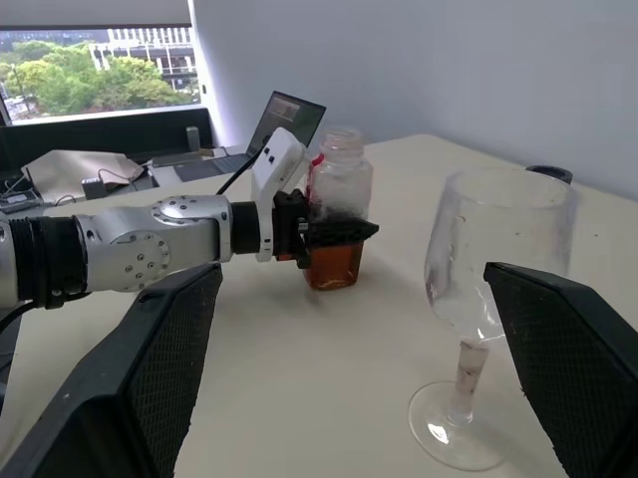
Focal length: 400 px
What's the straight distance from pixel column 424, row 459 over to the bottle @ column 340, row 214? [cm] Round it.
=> 20 centimetres.
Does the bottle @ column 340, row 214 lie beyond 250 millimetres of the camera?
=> Yep.
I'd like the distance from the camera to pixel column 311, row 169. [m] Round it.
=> 0.34 metres.
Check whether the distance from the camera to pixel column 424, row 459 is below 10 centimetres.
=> Nope.
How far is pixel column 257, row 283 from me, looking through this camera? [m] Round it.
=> 0.40 metres.
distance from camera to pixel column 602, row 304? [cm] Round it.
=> 7 centimetres.
